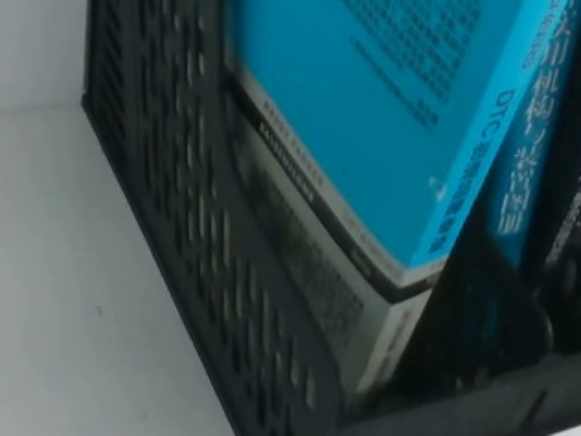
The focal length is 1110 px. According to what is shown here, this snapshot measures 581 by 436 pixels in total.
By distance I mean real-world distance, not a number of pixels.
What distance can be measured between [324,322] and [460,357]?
0.069 m

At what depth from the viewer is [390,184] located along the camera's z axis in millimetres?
349

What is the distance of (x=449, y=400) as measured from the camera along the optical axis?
36.8cm

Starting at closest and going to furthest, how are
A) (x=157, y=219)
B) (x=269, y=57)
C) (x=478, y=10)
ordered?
(x=478, y=10) → (x=269, y=57) → (x=157, y=219)

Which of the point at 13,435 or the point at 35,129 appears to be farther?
the point at 35,129

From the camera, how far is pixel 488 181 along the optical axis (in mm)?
406

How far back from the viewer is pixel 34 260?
0.514 meters

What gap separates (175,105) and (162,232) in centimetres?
7.4

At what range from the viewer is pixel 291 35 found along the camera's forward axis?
37.4cm

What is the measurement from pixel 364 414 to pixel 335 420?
1.0 centimetres

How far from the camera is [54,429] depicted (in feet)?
1.485

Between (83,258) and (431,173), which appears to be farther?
(83,258)

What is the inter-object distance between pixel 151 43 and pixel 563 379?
214 millimetres

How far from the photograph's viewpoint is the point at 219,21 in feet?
1.272

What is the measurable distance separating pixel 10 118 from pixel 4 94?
2.1 cm

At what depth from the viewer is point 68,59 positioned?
55.1 centimetres

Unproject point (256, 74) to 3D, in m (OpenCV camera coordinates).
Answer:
(-0.012, -0.051, 0.402)

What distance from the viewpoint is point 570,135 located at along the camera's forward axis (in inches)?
15.22

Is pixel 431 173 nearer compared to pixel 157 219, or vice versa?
pixel 431 173

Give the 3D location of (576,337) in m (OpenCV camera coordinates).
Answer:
(0.133, 0.056, 0.507)

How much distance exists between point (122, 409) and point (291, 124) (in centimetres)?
15.2

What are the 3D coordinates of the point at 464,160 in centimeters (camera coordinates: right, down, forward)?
(5.1, -1.7, 32.4)

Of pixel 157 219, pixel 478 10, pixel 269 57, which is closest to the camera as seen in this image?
pixel 478 10
